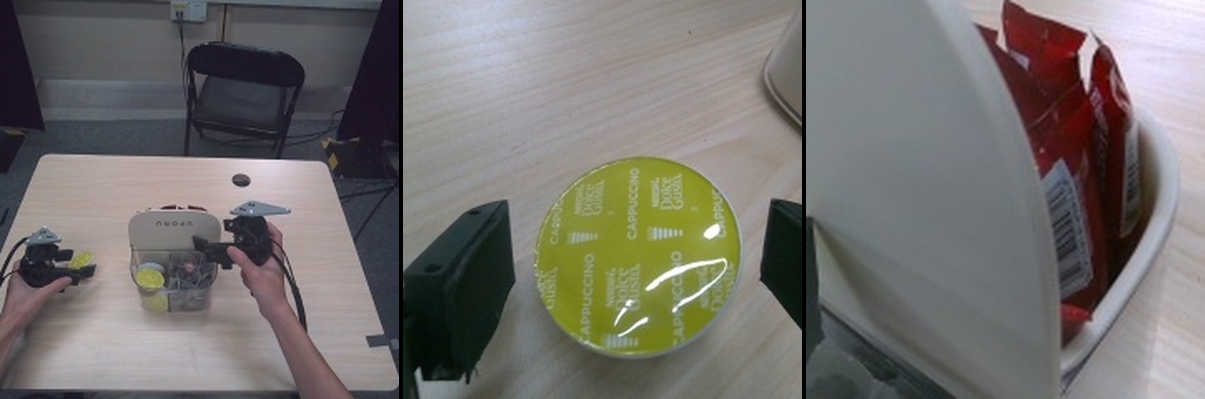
- far object point (1061, 3) vs point (934, 48): point (1061, 3)
- farther of point (919, 337) and point (1023, 290): point (919, 337)
- which nearer point (1131, 148) or point (1019, 213): point (1019, 213)
- real distance point (1131, 148) to point (1061, 3): 359 millimetres
